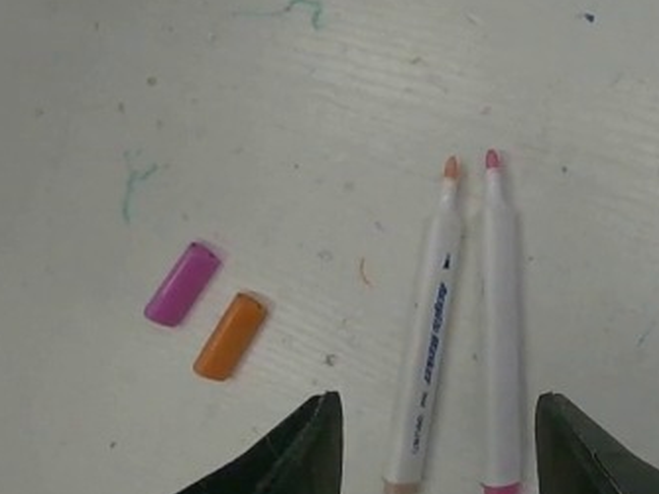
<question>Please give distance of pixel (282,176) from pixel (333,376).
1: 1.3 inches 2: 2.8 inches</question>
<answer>2: 2.8 inches</answer>
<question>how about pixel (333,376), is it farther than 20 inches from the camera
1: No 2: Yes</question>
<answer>1: No</answer>
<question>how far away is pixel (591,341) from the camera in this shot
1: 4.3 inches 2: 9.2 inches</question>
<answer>2: 9.2 inches</answer>
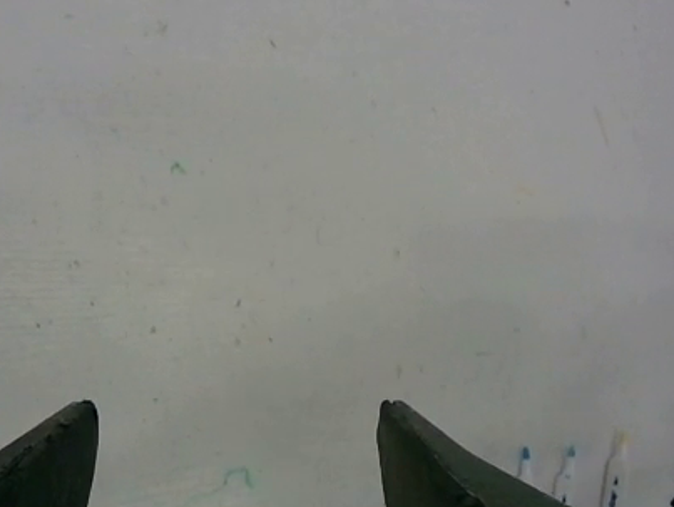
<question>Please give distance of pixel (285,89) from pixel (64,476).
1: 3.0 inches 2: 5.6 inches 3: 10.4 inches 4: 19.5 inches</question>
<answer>3: 10.4 inches</answer>
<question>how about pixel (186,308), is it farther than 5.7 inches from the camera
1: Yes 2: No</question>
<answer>1: Yes</answer>
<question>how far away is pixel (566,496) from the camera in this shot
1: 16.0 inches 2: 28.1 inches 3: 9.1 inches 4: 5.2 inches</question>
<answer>1: 16.0 inches</answer>
